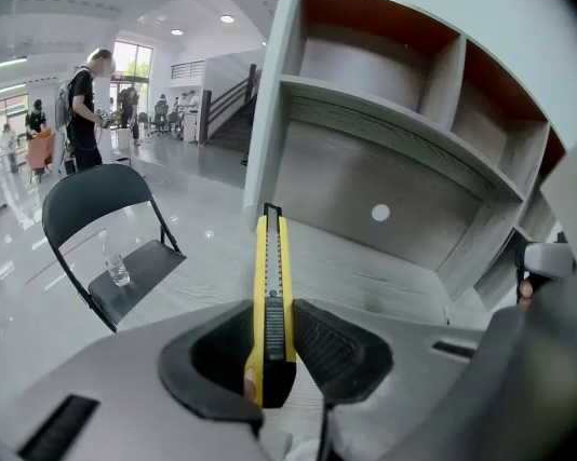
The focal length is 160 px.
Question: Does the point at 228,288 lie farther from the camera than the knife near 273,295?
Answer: Yes

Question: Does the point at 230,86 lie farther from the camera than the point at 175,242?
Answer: Yes

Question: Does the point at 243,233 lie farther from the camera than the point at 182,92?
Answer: No

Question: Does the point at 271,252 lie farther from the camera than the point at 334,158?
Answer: No

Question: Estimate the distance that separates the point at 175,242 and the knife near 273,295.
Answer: Approximately 0.763 m

